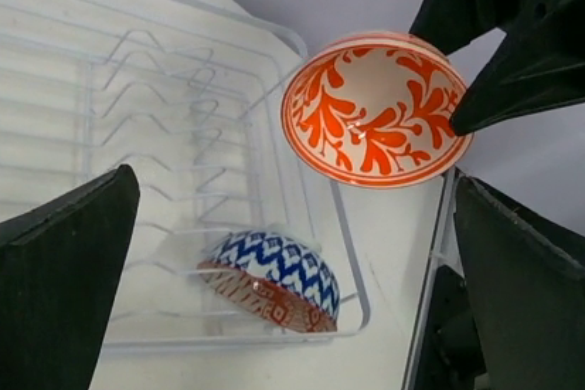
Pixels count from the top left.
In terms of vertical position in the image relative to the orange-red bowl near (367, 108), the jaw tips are further down.
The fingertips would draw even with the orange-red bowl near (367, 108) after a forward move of 5.4 inches.
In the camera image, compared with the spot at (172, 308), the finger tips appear higher.
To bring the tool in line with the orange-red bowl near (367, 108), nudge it right.
